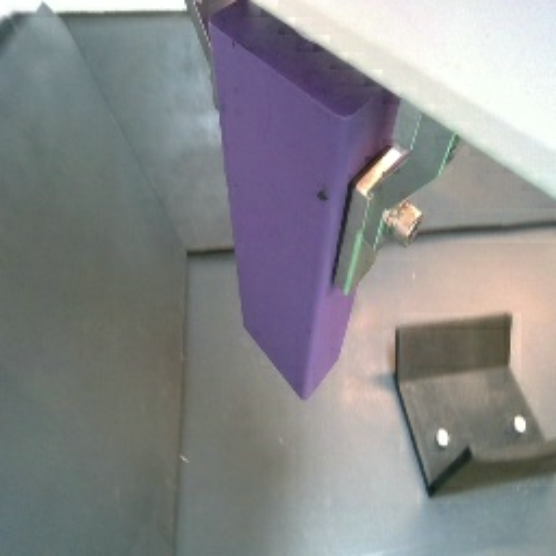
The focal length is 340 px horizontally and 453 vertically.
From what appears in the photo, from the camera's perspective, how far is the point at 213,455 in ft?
0.957

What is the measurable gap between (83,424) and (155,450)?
0.059 m

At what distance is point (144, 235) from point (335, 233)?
0.267 meters

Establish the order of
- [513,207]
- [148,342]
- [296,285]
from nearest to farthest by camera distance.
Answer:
[296,285]
[148,342]
[513,207]

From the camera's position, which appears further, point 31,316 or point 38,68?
point 38,68

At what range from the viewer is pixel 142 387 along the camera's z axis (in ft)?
0.912

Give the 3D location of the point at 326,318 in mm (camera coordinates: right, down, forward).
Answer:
(28, 14, 170)

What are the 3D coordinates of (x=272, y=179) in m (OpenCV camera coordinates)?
(0.000, -0.030, 0.133)

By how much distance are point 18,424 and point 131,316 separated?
10.8cm

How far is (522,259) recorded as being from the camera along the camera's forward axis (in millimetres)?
421

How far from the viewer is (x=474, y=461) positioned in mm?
231

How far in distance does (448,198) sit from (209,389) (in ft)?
1.114

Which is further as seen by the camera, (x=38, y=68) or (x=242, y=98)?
(x=38, y=68)

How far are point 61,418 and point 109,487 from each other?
47 millimetres

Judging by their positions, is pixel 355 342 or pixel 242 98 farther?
pixel 355 342

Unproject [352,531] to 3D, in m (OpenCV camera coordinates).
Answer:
(0.064, 0.149, 0.267)

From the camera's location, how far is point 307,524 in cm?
26.8

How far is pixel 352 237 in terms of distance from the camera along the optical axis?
0.125 metres

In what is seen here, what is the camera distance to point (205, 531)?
263 millimetres

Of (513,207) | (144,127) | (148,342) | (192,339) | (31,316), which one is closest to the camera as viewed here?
(31,316)

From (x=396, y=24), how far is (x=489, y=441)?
32.2 cm

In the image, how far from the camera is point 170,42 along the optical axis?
37.0 cm

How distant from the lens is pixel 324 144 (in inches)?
4.10
